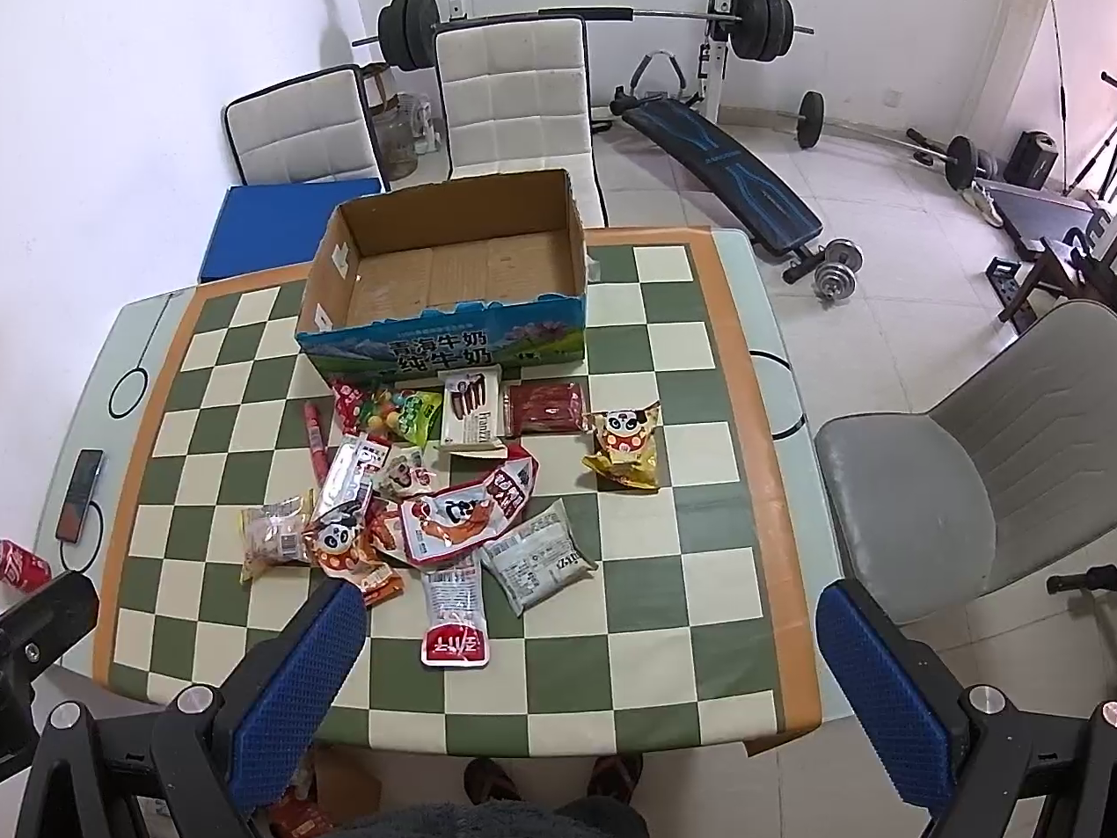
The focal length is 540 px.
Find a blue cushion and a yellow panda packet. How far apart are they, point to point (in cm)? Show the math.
Blue cushion: at (269, 224), depth: about 110.9 cm
Yellow panda packet: at (626, 450), depth: about 56.4 cm
Difference across the image: about 99.5 cm
Depth difference = 110.9 - 56.4 = 54.5 cm
Straight-line distance = sqrt(difference across the image^2 + depth difference^2) = sqrt(99.5^2 + 54.5^2) = 113.4 cm
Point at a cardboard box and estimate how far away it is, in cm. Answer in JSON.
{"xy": [460, 272], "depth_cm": 73.2}
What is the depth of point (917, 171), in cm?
223.3
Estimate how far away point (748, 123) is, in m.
2.312
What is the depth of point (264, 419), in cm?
62.8
